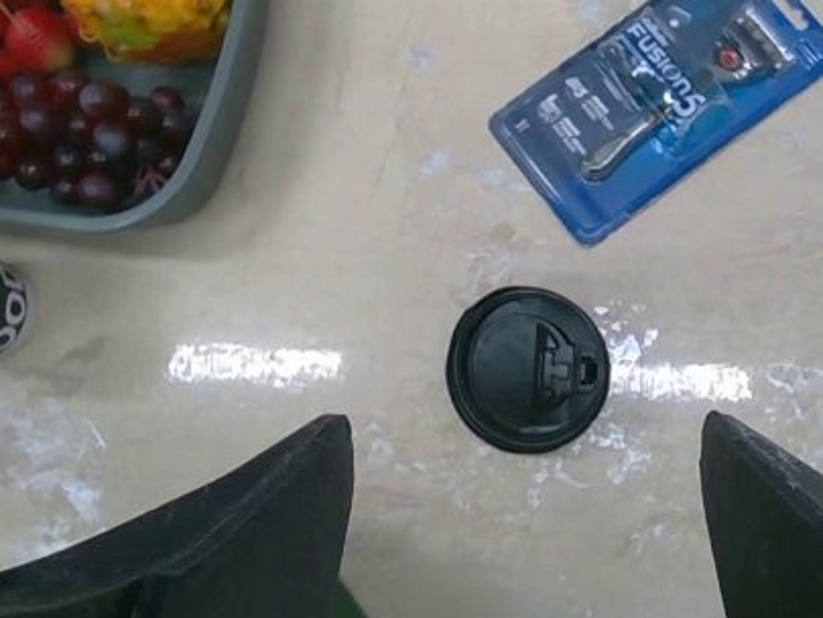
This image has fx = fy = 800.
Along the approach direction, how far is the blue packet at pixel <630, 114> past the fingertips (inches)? 12.9 in
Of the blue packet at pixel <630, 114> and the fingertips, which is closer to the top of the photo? the blue packet at pixel <630, 114>
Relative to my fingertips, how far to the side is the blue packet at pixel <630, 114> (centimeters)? 6.0 cm right
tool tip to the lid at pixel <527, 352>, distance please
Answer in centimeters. 30.0 cm
